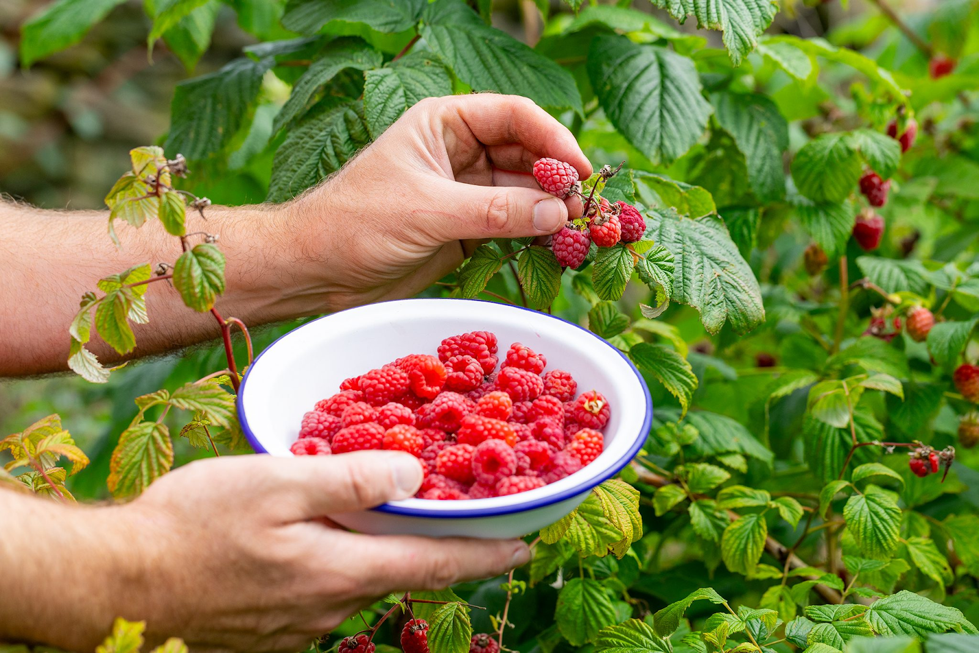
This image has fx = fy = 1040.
What is the longest dimension of the raspberry at (484, 430) in inches?
0.9 inches
depth from camera for the bowl of raspberries at (453, 408)
In inches, please.
18.0 inches
What is the longest measurement of the bowl of raspberries at (453, 408) in inches?
7.1 inches
